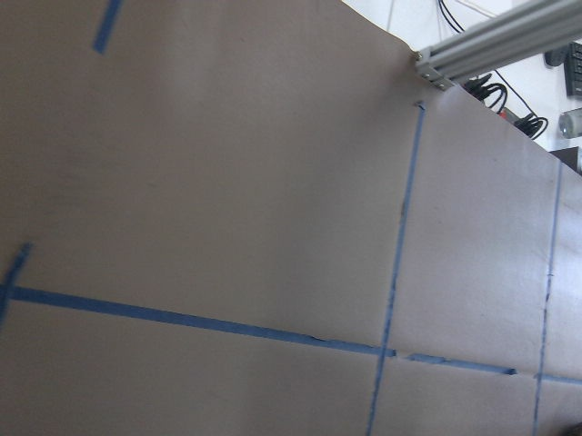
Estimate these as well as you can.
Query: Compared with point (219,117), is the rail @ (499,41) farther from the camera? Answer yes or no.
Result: Yes
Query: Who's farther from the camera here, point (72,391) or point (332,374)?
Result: Point (332,374)
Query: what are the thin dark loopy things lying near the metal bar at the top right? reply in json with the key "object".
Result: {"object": "cables"}
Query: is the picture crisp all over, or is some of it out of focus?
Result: it's rather soft and blurry, especially toward the left side.
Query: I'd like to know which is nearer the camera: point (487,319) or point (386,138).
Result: Point (386,138)
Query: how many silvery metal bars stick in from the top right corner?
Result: just one
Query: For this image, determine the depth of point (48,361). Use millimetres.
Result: 321 millimetres
